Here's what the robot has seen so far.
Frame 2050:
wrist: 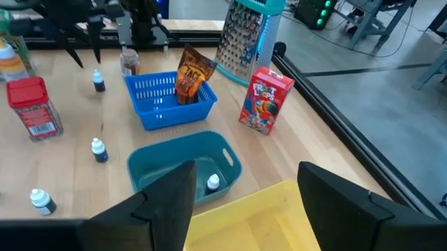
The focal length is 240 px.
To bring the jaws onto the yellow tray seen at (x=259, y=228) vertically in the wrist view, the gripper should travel 21.0 cm down.
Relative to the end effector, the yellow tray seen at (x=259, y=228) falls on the right.
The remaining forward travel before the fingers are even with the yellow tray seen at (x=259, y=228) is 19.2 cm.
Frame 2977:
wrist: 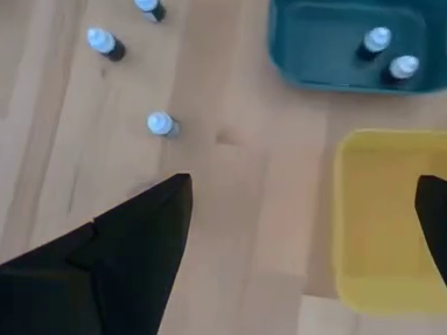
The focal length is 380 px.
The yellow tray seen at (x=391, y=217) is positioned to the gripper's right.
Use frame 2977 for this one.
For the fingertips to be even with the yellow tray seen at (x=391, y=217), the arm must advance 18.5 cm.
